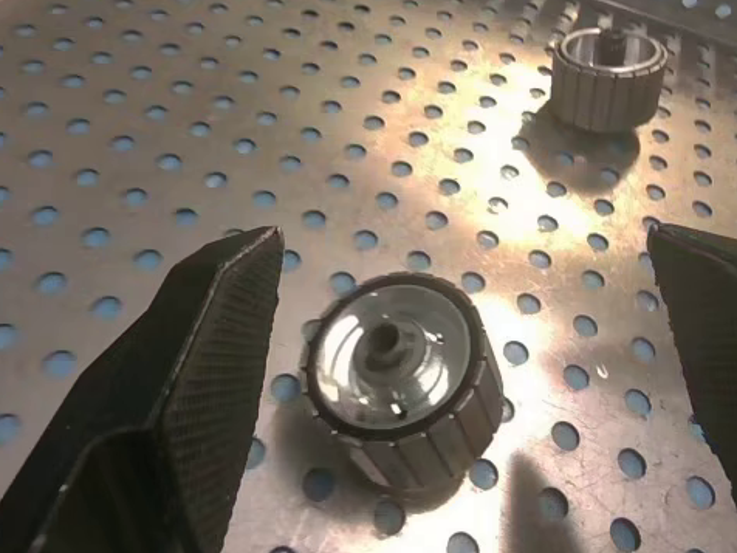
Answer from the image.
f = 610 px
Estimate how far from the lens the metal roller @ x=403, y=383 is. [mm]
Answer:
The distance between the lens and the metal roller @ x=403, y=383 is 110 millimetres.
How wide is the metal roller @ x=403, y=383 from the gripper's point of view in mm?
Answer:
The span of the metal roller @ x=403, y=383 from edge to edge is 33 millimetres.
